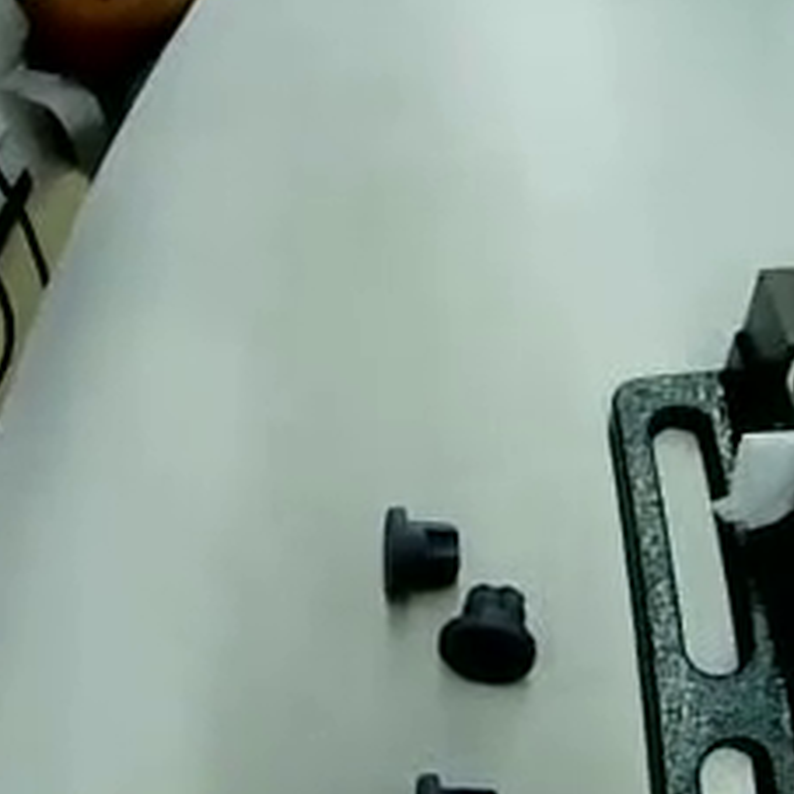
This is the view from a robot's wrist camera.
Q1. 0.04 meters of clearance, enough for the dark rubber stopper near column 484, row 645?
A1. yes

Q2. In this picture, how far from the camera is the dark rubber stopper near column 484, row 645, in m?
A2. 0.133

